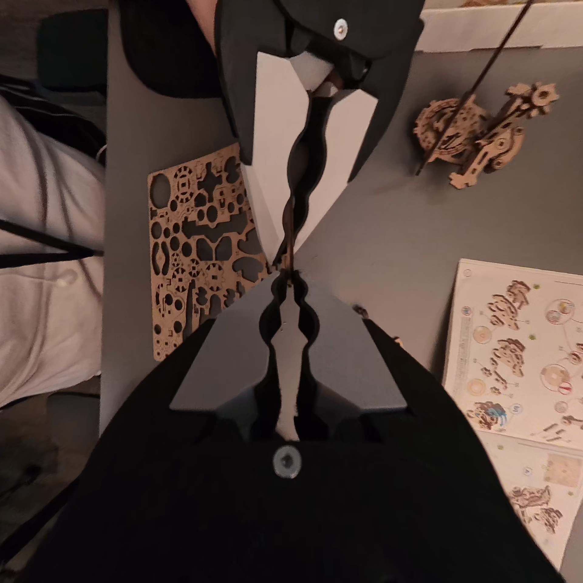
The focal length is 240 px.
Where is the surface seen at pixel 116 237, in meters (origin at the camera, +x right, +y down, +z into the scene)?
(-0.174, -0.053, 0.243)

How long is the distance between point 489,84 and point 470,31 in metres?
0.042

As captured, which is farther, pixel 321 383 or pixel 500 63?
pixel 500 63

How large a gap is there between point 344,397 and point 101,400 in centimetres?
30.1

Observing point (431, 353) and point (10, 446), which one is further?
point (10, 446)

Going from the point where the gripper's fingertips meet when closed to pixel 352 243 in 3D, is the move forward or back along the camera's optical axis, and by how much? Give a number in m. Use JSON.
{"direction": "forward", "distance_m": 0.070}

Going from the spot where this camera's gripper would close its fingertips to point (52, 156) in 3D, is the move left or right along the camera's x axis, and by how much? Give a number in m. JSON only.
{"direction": "left", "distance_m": 0.267}

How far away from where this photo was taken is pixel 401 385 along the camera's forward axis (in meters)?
0.070

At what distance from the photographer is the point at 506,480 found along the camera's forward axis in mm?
223

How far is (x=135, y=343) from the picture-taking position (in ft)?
0.821

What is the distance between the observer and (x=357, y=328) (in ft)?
0.296

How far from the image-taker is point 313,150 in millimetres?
135

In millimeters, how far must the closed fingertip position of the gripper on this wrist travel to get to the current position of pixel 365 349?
83

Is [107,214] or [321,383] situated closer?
[321,383]

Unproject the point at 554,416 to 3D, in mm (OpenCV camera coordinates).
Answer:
(220, 105, 204)

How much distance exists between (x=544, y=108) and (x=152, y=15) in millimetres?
299

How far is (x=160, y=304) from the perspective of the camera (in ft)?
0.784

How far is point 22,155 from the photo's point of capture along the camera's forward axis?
9.11 inches

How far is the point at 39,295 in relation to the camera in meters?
0.243

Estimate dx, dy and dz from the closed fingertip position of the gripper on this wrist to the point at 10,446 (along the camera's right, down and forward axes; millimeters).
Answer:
(-1290, 726, 970)

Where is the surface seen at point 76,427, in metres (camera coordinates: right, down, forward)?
(-0.343, 0.216, 0.389)

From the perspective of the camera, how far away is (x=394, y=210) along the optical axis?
0.218m

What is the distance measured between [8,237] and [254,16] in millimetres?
279

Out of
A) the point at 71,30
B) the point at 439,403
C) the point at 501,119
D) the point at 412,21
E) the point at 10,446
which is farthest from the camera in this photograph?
the point at 10,446

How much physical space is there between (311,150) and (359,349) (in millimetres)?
115

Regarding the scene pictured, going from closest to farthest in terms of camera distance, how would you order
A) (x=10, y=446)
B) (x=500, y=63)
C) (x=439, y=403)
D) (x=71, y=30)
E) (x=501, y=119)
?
(x=439, y=403), (x=501, y=119), (x=500, y=63), (x=71, y=30), (x=10, y=446)

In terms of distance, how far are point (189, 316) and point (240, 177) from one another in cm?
13.8
